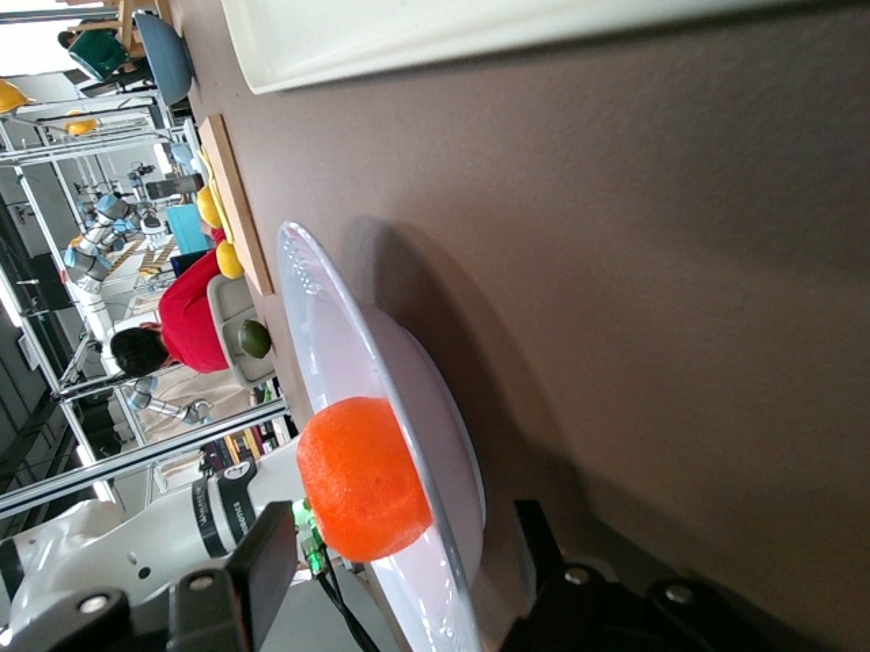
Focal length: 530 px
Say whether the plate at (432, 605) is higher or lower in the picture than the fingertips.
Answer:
In the picture, the plate at (432, 605) appears lower than the fingertips.
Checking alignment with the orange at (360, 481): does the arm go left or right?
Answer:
I'm going with left.
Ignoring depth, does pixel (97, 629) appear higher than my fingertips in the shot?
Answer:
No.
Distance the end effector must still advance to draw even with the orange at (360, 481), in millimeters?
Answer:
Something like 40 mm.
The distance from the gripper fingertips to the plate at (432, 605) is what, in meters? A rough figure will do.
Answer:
I estimate 0.10 m.
